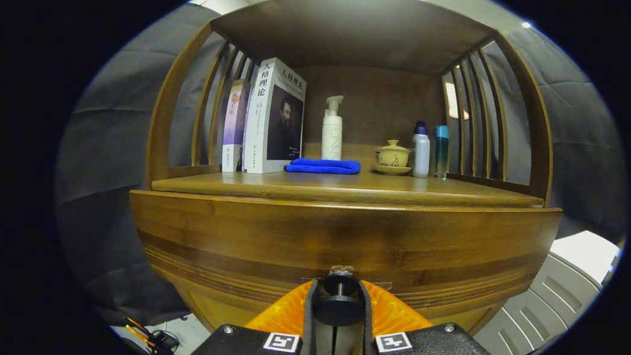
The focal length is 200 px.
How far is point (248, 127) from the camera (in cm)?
30.0
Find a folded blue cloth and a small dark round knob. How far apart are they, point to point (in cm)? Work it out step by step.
Folded blue cloth: pixel (322, 166), depth ≈ 36.4 cm
Small dark round knob: pixel (339, 303), depth ≈ 11.6 cm
Gap in the image plane ≈ 15.9 cm
Depth gap = 36.4 - 11.6 = 24.8 cm
Straight-line distance = √(gap in the image plane² + depth gap²) = √(15.9² + 24.8²) = 29.5 cm
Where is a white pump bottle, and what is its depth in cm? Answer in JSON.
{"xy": [332, 129], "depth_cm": 38.8}
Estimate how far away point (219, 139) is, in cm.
32.5
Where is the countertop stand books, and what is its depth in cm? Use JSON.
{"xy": [272, 119], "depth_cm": 31.4}
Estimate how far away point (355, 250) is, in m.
0.157
